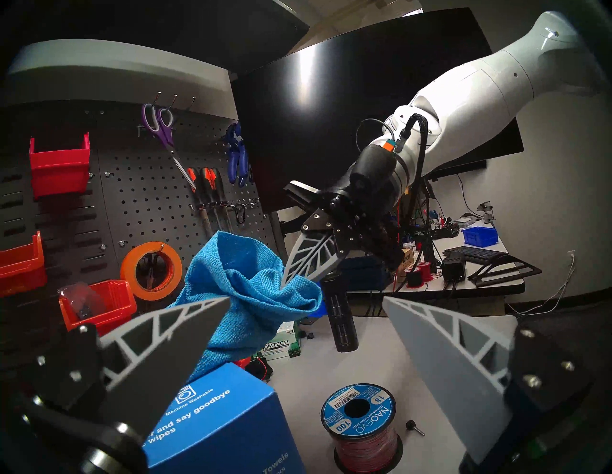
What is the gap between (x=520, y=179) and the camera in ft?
5.080

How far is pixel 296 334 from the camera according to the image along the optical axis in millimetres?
637

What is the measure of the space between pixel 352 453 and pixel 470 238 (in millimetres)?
1273

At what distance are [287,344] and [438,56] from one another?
0.764 metres

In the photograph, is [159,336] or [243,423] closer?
[159,336]

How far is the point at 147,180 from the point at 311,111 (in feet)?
1.345

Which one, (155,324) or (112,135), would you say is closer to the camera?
(155,324)

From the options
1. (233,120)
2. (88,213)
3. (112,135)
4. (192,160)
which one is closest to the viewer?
(88,213)

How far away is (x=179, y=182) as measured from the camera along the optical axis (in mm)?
561

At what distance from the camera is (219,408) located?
12.7 centimetres

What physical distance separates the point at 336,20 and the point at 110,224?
1.093 metres

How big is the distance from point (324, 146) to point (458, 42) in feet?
1.207

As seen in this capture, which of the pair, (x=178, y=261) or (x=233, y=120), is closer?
(x=178, y=261)

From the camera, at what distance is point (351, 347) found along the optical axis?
1.839 feet

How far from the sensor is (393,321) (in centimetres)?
9.9

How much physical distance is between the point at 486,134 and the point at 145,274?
2.079 ft

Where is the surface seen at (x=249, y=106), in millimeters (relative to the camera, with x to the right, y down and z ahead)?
(-138, -327, 550)

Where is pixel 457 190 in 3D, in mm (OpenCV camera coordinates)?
(1295, -398, 1853)

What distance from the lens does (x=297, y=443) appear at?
326 mm

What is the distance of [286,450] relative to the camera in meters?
0.133

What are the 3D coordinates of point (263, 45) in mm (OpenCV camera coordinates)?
(-129, -591, 637)

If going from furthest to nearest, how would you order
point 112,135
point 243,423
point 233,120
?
point 233,120, point 112,135, point 243,423

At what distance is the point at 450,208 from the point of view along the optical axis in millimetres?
1907
